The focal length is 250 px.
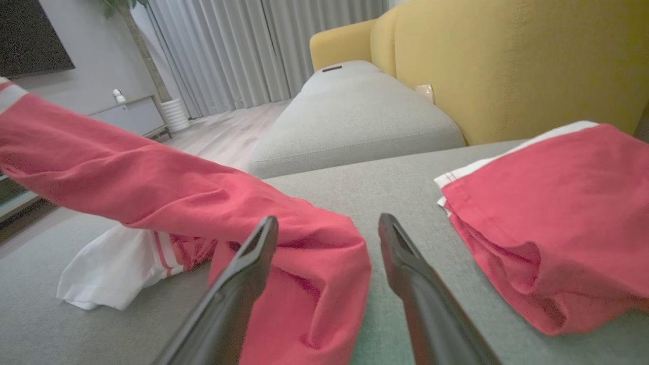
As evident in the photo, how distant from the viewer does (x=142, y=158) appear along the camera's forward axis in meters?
0.20

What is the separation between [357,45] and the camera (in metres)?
2.45

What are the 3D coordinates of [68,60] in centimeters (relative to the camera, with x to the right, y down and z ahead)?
(-225.3, -125.7, 206.1)

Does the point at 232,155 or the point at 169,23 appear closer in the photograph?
the point at 232,155

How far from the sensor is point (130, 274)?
224 mm

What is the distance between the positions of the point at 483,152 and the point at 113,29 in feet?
12.75

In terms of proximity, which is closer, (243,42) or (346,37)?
(346,37)

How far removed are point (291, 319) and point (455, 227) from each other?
16.1 cm

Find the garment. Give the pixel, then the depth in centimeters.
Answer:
(151, 177), 19.6 centimeters

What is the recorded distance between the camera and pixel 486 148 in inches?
14.76

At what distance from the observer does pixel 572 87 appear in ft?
1.43

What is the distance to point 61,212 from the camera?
158.0 centimetres

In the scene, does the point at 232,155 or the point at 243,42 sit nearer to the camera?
the point at 232,155

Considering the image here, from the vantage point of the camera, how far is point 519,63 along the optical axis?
43.5 cm

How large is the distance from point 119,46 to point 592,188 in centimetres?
396.5

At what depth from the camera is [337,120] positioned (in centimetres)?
67.9

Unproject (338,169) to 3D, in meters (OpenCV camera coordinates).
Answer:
(0.022, -0.055, 0.402)

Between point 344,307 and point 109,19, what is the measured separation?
3.96m
